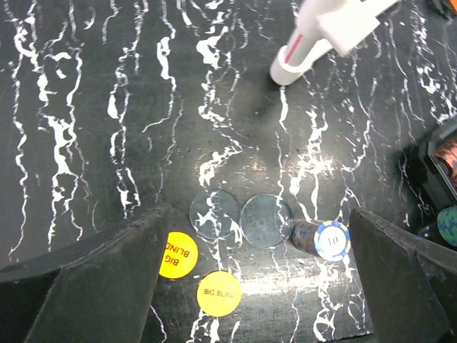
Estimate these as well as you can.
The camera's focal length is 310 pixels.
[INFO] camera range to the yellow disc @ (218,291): 33.7 cm
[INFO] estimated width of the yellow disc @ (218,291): 4.8 cm
